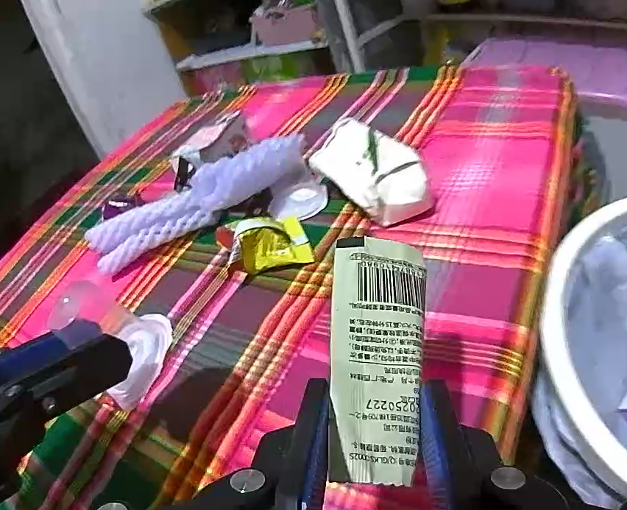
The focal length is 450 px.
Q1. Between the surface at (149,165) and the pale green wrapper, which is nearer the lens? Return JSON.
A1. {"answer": "pale green wrapper"}

